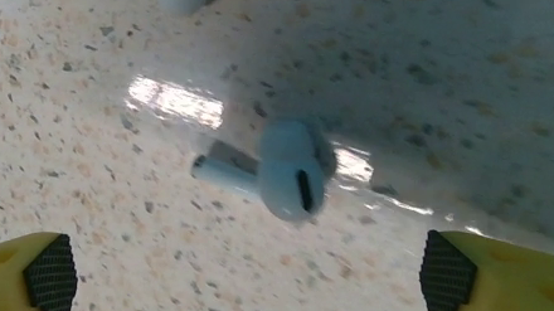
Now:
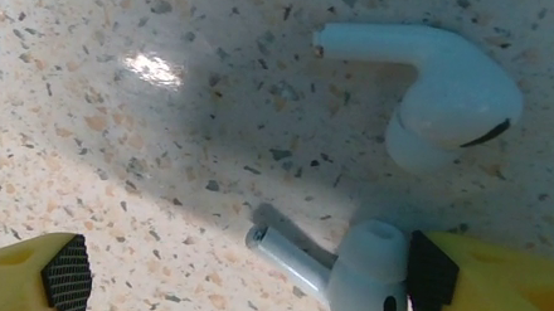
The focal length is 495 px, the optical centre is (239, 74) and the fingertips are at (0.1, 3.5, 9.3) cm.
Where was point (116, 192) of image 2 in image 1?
[4, 86]
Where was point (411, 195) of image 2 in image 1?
[195, 48]
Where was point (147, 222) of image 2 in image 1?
[28, 108]
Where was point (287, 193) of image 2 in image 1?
[116, 62]
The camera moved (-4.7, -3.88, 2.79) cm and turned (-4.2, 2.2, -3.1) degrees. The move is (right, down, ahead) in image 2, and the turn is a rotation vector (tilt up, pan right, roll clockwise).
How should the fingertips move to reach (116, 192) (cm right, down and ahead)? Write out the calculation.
Same point in image 1: (4, 86)
Lens distortion: small
With the camera's turn undone = (4, 86) rotated by (4.2, -2.2, 3.1) degrees = (-20, 36)
Disparity in y = 36 - 192 = -156 px
Pixels from centre = 36 - 74 = -38 px
Depth = (focal length * move down - pixels from centre * move ahead) / disparity = (495 * (-3.88) - (-38) * 2.79) / (-156) = (-1920.6 - (-106.02)) / (-156) = -1814.58 / (-156) = 11.6 cm
Right of the camera = (x - centre x) * depth / focal length = (116 - 239) * 11.6 / 495 = -2.9 cm
Down from the camera = (y - centre y) * depth / focal length = (192 - 74) * 11.6 / 495 = 2.8 cm
Offset = (right, down, depth) - fingertips = (-2.9, 2.8, 11.6) - (0.1, 3.5, 9.3) = (-3.0, -0.7, 2.3) cm
Between the fingers? no
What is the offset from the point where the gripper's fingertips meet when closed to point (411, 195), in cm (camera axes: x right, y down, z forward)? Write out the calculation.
Same point in image 1: (195, 48)
Lens distortion: small
With the camera's turn undone = (195, 48) rotated by (4.2, -2.2, 3.1) degrees = (178, 8)
Disparity in x = 178 - 411 = -233 px
Pixels from centre = 178 - 239 = -61 px
Depth = (focal length * move right - pixels from centre * move ahead) / disparity = (495 * (-4.7) - (-61) * 2.79) / (-233) = (-2326.5 - (-170.19)) / (-233) = -2156.31 / (-233) = 9.3 cm
Right of the camera = (x - centre x) * depth / focal length = (411 - 239) * 9.3 / 495 = 3.2 cm
Down from the camera = (y - centre y) * depth / focal length = (195 - 74) * 9.3 / 495 = 2.3 cm
Offset = (right, down, depth) - fingertips = (3.2, 2.3, 9.3) - (0.1, 3.5, 9.3) = (3.1, -1.2, 0.0) cm
Between the fingers? maybe
